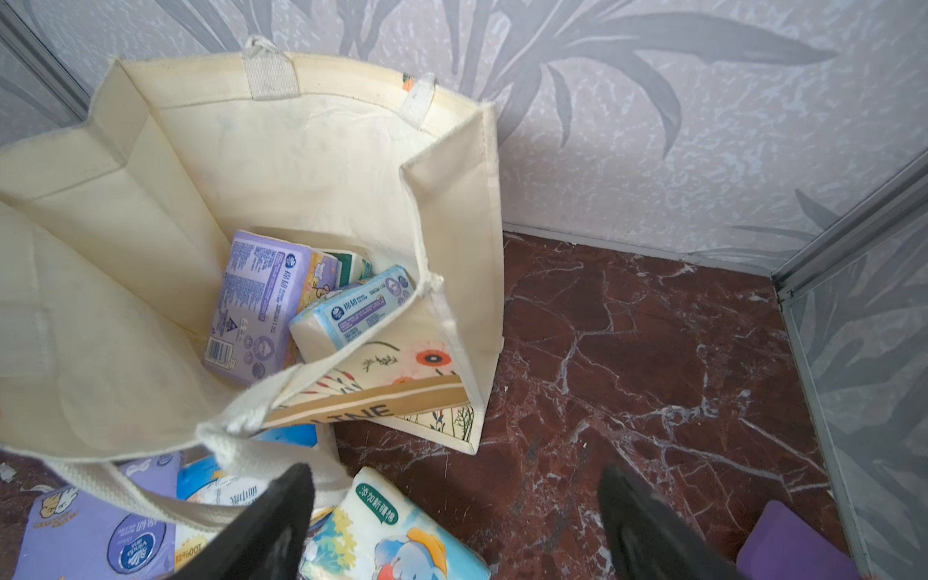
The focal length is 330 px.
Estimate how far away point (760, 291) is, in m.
0.458
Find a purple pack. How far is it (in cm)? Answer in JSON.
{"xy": [85, 540], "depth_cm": 28.6}
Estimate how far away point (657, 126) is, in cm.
39.2
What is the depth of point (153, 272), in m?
0.282
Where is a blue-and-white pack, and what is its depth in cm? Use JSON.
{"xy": [333, 321], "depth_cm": 29.1}
